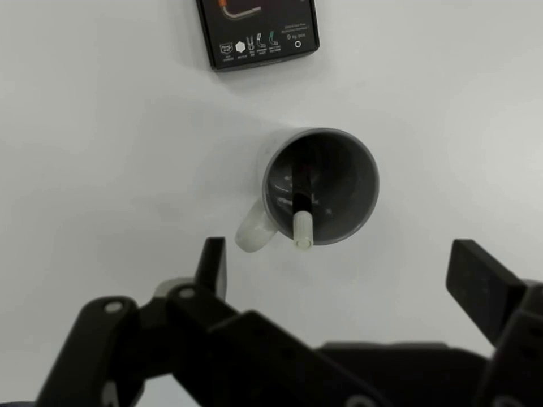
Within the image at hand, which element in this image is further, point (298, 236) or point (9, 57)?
point (9, 57)

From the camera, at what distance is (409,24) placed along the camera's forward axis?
1.300 feet

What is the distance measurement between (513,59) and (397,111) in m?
0.124

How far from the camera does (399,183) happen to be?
43.5cm

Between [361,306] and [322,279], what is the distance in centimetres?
5.7

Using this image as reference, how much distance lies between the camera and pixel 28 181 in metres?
0.387

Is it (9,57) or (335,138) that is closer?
(335,138)

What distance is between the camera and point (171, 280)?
42.6 cm

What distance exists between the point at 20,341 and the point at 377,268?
1.258ft

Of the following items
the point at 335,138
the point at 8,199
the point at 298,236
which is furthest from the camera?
the point at 8,199

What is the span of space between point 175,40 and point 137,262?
8.56 inches

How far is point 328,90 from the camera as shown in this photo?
402mm

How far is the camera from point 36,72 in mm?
365

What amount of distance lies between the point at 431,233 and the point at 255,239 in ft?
0.752

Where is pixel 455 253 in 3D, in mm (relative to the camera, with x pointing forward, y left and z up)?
(158, -69, -19)

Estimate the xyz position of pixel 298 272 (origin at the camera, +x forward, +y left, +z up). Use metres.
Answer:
(0.444, -0.028, -0.074)

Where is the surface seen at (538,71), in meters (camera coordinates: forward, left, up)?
(0.423, -0.266, 0.132)

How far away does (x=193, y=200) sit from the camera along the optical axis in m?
0.411

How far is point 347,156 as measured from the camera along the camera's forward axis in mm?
313

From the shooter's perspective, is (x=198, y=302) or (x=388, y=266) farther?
(x=388, y=266)

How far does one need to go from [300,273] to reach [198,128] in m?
0.185

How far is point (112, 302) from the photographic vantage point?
0.351 feet

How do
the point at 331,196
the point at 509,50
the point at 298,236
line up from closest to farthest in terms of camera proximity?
the point at 298,236, the point at 331,196, the point at 509,50
